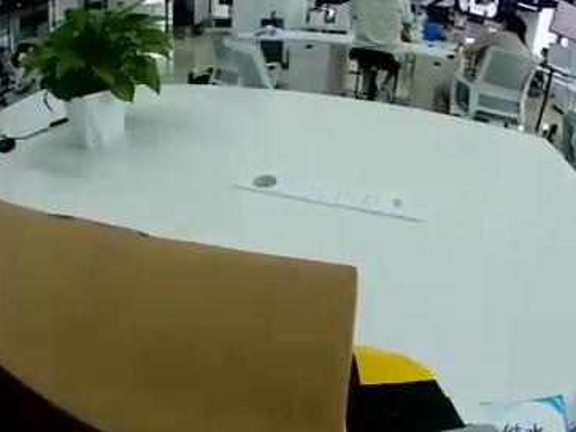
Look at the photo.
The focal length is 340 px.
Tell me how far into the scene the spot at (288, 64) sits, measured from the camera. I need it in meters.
Around 3.093 meters.
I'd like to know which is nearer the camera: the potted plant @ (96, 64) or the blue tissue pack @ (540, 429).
The blue tissue pack.
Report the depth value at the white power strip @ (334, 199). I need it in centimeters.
Around 49.9 centimeters.
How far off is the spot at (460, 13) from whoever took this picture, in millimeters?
Around 2467 millimeters.
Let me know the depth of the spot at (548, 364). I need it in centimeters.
Around 23.9 centimeters.
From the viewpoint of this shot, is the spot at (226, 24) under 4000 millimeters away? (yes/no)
No.
